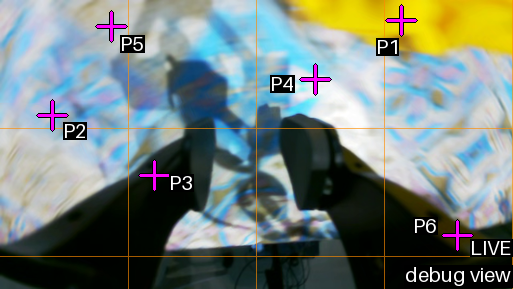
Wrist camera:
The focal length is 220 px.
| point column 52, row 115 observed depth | 161 millimeters |
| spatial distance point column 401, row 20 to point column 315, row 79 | 64 millimeters |
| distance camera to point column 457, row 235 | 51 millimeters |
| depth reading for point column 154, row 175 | 76 millimeters |
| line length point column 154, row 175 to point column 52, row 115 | 149 millimeters |
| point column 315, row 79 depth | 155 millimeters |
